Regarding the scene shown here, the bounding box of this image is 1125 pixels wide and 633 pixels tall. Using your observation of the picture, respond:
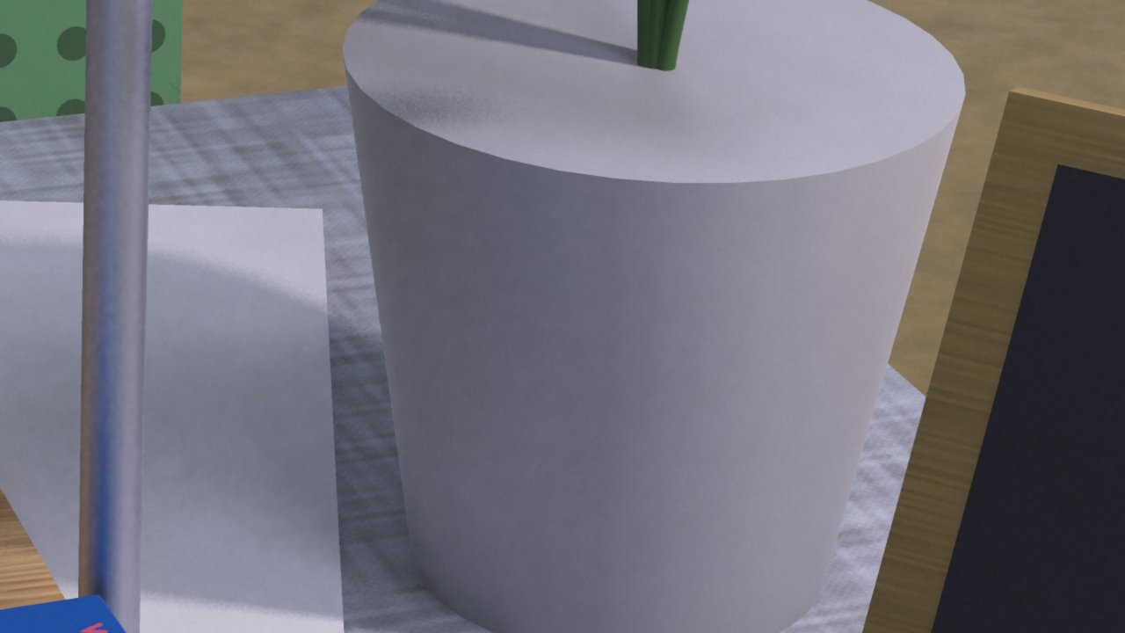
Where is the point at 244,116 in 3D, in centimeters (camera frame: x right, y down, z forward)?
(-7.6, -4.8, 103.1)

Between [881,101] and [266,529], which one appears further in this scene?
[266,529]

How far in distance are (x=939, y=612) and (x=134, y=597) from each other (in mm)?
238

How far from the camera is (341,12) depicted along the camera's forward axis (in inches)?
137.17

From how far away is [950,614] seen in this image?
54.9cm

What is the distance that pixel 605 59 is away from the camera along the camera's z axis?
2.595ft

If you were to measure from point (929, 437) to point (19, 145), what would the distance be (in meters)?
0.49

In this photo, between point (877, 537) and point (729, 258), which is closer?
point (729, 258)

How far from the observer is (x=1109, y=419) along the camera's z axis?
546 millimetres

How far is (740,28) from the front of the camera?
2.657 ft

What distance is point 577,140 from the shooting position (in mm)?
754

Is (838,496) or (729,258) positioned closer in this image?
(729,258)

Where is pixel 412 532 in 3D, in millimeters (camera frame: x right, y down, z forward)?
(-29, 41, 819)

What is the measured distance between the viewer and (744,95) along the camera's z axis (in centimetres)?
77.9

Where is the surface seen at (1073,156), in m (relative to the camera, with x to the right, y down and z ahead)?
(0.066, -0.021, 0.554)

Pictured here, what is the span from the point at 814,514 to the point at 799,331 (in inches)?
1.89

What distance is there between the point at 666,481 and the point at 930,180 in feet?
0.24

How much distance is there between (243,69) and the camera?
3356 millimetres

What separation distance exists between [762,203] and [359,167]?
84 millimetres

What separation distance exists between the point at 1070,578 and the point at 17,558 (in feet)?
1.00

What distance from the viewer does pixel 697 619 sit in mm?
795
